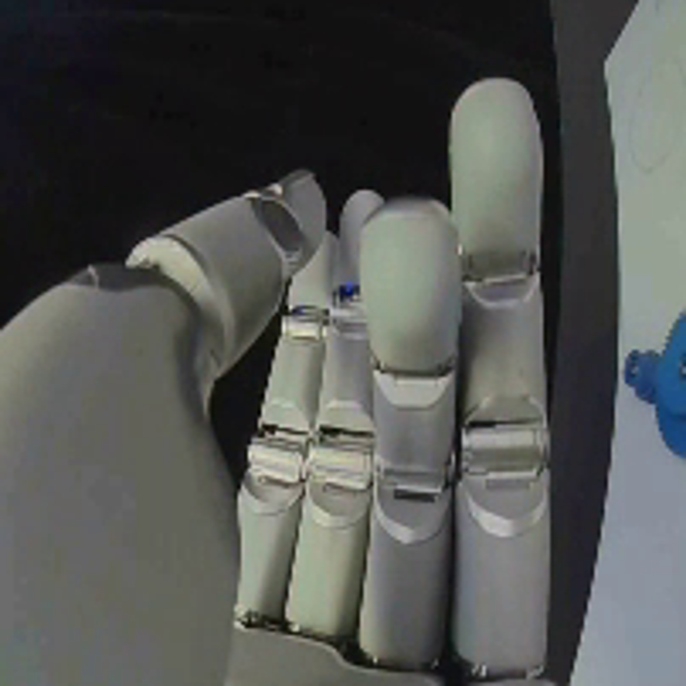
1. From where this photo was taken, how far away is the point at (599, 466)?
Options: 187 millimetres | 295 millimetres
295 millimetres
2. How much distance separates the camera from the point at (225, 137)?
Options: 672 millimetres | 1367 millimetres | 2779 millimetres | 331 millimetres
672 millimetres
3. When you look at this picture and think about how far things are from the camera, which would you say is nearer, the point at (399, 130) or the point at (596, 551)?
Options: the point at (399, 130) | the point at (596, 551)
the point at (596, 551)
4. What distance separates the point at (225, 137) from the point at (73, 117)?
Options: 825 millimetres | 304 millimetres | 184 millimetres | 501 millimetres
304 millimetres
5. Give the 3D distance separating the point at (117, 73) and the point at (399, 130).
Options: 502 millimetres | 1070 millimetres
502 millimetres
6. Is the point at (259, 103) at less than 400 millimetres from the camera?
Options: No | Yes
No
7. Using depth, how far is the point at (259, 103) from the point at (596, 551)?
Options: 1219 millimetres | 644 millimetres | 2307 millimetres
644 millimetres
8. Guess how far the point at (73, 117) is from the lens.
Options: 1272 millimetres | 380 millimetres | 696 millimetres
696 millimetres
